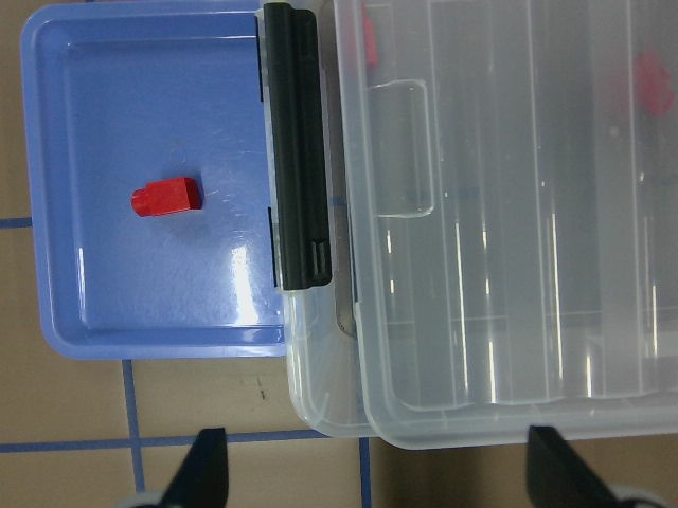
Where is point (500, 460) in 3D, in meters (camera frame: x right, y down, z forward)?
(0.162, 0.214, 0.504)

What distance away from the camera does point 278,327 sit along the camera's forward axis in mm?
494

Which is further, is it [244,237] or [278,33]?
[244,237]

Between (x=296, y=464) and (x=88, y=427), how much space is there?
0.722 ft

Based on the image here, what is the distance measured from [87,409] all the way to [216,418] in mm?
135

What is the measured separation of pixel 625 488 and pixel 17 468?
63.7 centimetres

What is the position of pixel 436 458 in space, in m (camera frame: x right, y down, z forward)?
(0.097, 0.212, 0.506)

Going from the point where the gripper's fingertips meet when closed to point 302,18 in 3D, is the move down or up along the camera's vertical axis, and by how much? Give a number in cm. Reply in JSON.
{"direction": "up", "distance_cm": 20.5}

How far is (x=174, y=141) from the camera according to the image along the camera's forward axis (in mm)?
480

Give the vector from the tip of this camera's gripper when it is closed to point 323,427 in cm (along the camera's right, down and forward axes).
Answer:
(-2.5, 5.5, 16.1)

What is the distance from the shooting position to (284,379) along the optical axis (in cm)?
50.1

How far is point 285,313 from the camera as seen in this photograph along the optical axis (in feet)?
1.059

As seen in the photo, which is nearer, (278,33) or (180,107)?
(278,33)

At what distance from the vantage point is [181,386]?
504mm

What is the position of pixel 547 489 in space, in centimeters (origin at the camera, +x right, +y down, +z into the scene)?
(5.5, 6.3, 13.1)

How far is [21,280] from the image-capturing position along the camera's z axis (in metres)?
0.497

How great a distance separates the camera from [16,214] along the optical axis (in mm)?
491

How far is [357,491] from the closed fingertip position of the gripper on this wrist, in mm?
399

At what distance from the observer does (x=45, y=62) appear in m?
0.463

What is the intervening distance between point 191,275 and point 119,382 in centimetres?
13.7

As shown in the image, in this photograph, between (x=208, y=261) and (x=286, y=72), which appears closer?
(x=286, y=72)

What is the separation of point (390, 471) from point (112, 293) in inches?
13.29

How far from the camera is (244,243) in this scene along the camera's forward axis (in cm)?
48.8

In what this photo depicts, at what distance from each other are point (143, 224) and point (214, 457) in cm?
40.3

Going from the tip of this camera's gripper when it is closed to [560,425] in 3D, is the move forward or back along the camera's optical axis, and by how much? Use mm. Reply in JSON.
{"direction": "forward", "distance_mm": 158}
